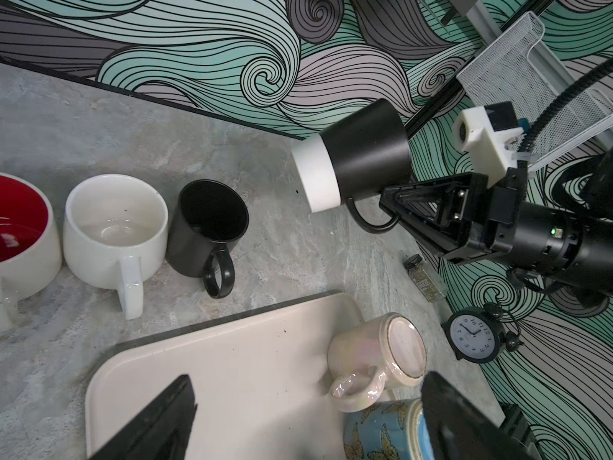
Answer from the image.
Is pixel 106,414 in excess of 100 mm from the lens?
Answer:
yes
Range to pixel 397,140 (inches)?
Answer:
9.3 in
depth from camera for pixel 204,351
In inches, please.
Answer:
12.0 in
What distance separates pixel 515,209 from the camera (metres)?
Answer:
0.196 m
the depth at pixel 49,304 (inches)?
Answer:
10.0 in
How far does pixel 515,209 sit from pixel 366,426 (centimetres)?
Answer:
29.0 cm
